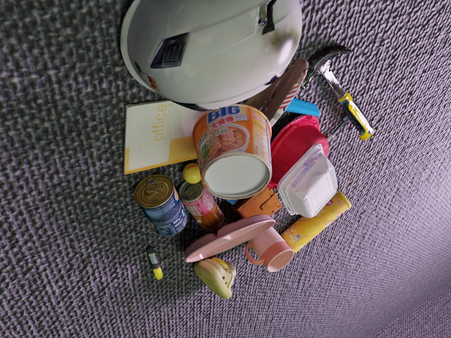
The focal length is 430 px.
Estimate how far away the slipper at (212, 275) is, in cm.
113.5
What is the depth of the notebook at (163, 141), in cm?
78.2
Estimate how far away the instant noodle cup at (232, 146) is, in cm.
76.8
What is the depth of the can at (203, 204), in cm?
92.1
